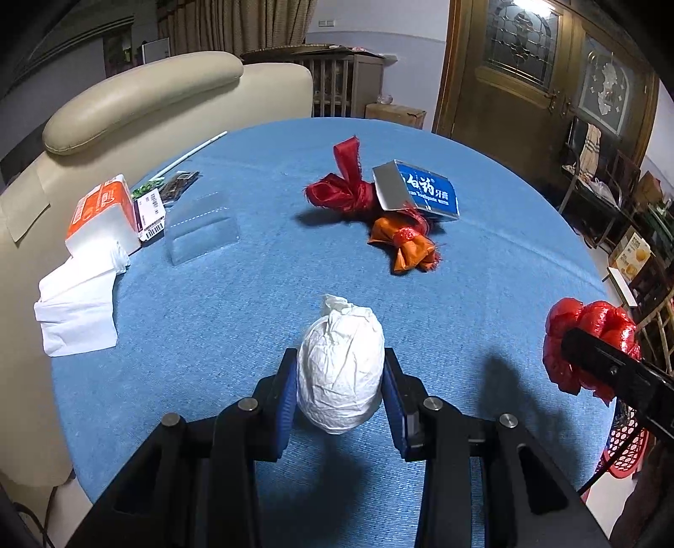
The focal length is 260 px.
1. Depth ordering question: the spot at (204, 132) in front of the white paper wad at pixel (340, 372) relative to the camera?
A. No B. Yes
A.
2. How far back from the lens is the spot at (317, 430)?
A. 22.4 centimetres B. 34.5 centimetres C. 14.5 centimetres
C.
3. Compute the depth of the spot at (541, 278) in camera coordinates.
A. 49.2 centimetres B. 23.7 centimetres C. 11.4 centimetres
B.
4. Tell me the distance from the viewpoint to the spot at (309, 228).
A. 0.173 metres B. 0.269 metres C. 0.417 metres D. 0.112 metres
B.
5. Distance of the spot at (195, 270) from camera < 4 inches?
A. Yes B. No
B.
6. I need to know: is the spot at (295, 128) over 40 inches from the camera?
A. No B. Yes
A.
